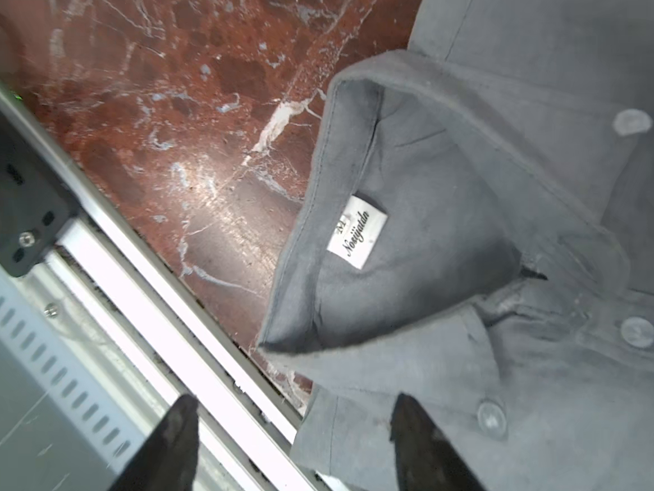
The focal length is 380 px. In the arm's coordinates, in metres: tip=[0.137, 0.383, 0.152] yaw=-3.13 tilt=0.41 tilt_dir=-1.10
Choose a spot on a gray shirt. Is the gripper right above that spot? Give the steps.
Gray shirt: pixel (602, 135)
Where the gripper would land: (326, 269)
Error right in the image ≈ 0.118 m
Error up in the image ≈ 0.067 m
Image right, in the arm's axes = (cos(yaw), sin(yaw)) = (cos(-3.13), sin(-3.13)) = (-1.000, -0.012)
Image up, in the arm's axes = (-sin(yaw), cos(yaw)) = (0.012, -1.000)
Move = error right × image right + error up × image up = 0.118 × (-1.000, -0.012) + 0.067 × (0.012, -1.000) = (-0.117, -0.068) m
New position = tip + move = (0.137, 0.383) + (-0.117, -0.068) = (0.020, 0.315) m
Distance to move = √((-0.117)² + (-0.068)²) = 0.135 m
Lined up (within 0.02 m)? 0.135 ≥ 0.02, so no
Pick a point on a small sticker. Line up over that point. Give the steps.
Small sticker: pixel (358, 227)
Where the gripper would land: (326, 269)
Error right in the image ≈ 0.017 m
Error up in the image ≈ 0.024 m
Image right, in the arm's axes = (cos(yaw), sin(yaw)) = (cos(-3.13), sin(-3.13)) = (-1.000, -0.012)
Image up, in the arm's axes = (-sin(yaw), cos(yaw)) = (0.012, -1.000)
Move = error right × image right + error up × image up = 0.017 × (-1.000, -0.012) + 0.024 × (0.012, -1.000) = (-0.017, -0.024) m
New position = tip + move = (0.137, 0.383) + (-0.017, -0.024) = (0.120, 0.359) m
Distance to move = √((-0.017)² + (-0.024)²) = 0.029 m
Lined up already (within 0.02 m)? 0.029 ≥ 0.02, so no
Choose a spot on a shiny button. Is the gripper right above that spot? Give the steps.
Shiny button: pixel (636, 330)
Where the gripper would land: (326, 269)
Error right in the image ≈ 0.136 m
Error up in the image ≈ -0.011 m
Image right, in the arm's axes = (cos(yaw), sin(yaw)) = (cos(-3.13), sin(-3.13)) = (-1.000, -0.012)
Image up, in the arm's axes = (-sin(yaw), cos(yaw)) = (0.012, -1.000)
Move = error right × image right + error up × image up = 0.136 × (-1.000, -0.012) + (-0.011) × (0.012, -1.000) = (-0.136, 0.009) m
New position = tip + move = (0.137, 0.383) + (-0.136, 0.009) = (0.001, 0.392) m
Distance to move = √((-0.136)² + 0.009²) = 0.136 m
Lined up (within 0.02 m)? 0.136 ≥ 0.02, so no
